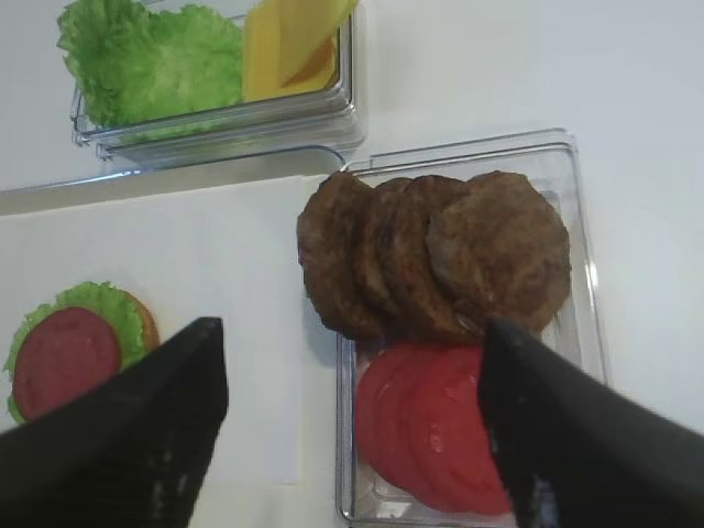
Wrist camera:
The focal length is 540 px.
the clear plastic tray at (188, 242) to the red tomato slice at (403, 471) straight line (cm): 22
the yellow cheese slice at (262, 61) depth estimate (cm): 39
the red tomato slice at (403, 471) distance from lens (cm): 27
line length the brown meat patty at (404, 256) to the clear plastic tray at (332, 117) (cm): 12
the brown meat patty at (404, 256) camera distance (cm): 27
